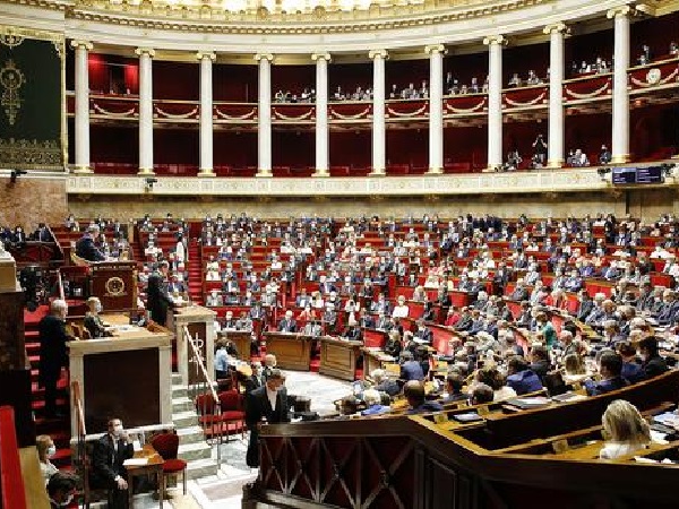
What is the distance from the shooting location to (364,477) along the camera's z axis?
5.20 m

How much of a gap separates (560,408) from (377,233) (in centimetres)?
2067

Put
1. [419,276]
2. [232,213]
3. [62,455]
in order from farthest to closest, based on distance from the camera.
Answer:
[232,213]
[419,276]
[62,455]

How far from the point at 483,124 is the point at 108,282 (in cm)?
2147

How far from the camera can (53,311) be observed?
9.14m

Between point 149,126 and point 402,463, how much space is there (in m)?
27.6

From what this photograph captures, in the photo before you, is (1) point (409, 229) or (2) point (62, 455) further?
(1) point (409, 229)

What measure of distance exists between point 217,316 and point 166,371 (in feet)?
29.9

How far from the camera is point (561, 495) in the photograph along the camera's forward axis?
3.05 metres

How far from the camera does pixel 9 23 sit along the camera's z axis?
24.1 metres

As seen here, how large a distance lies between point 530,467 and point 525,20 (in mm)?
26193

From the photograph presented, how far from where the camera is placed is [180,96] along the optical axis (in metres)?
34.0

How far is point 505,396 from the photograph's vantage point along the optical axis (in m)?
6.89

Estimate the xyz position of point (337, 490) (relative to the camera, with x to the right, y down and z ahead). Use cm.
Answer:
(-1, 200, 570)

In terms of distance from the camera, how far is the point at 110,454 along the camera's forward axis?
859cm

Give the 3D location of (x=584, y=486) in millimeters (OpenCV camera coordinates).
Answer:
(1043, 990, 2825)

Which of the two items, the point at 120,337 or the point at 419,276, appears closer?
the point at 120,337

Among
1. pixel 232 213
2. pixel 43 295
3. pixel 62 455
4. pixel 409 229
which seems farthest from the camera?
pixel 232 213

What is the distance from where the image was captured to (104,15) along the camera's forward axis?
2836cm

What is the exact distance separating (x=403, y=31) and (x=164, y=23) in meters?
10.4

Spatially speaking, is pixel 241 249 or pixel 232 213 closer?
pixel 241 249

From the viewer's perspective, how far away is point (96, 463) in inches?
330

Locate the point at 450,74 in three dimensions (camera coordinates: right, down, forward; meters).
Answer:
(5.29, -8.56, 31.68)
